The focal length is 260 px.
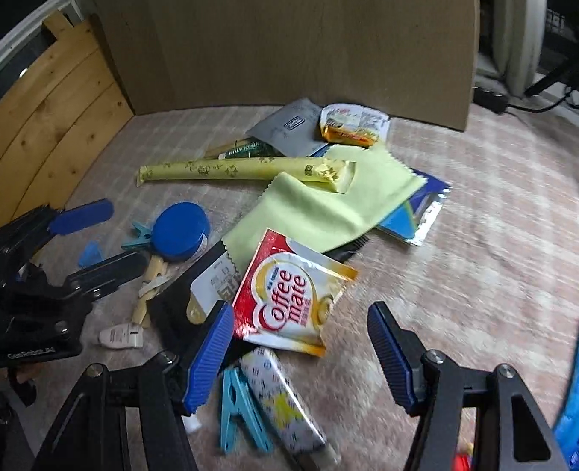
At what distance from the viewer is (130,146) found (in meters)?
0.354

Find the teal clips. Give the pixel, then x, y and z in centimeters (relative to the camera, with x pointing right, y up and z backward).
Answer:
(239, 405), at (-2.8, -9.3, -12.2)

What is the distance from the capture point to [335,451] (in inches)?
4.12

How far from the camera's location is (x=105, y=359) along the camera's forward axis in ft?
0.569

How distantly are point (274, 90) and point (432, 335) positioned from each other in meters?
0.269

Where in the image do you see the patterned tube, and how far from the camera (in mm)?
(286, 405), 118 mm

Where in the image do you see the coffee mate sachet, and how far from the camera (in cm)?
[295, 298], 14.2 cm

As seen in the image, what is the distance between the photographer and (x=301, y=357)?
0.453 ft

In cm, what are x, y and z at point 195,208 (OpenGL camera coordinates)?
(-7.7, 2.2, -20.3)

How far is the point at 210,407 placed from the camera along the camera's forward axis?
13.5cm

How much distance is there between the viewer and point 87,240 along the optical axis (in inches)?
10.49

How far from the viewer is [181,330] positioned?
156mm

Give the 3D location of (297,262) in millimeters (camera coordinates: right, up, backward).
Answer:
(4, -15, -146)

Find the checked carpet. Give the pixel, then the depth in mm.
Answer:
(492,251), 131 mm

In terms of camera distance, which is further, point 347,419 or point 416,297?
point 416,297

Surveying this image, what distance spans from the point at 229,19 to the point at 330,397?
336 mm

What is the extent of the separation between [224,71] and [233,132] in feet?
0.281

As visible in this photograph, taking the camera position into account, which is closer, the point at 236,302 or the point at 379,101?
the point at 236,302

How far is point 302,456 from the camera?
100mm

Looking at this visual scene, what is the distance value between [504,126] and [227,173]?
26.4 centimetres

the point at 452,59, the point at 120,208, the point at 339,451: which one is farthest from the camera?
the point at 120,208

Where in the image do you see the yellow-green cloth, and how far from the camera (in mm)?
(333, 204), 167 mm
